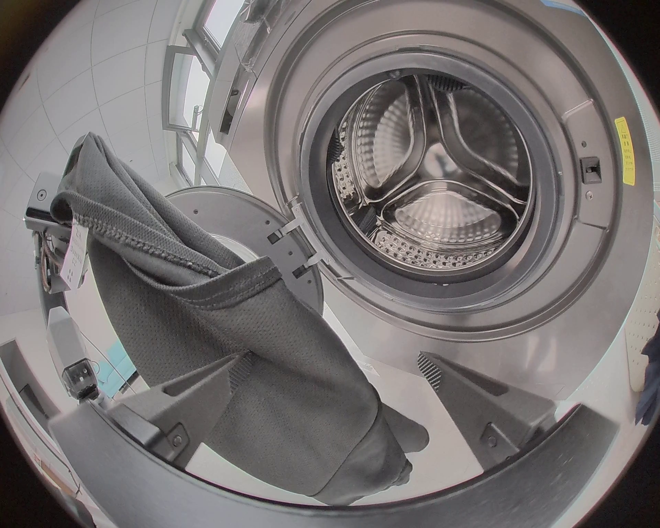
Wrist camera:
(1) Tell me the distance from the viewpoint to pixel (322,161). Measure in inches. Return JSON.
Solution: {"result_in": 9.8}
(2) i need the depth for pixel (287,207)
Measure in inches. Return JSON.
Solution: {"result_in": 12.7}
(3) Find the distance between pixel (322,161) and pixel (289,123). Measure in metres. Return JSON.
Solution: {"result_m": 0.074}
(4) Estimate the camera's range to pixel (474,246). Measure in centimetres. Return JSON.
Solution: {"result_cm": 36.8}
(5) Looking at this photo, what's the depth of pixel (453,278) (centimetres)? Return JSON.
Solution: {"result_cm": 25.2}
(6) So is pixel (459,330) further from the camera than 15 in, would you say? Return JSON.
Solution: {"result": false}
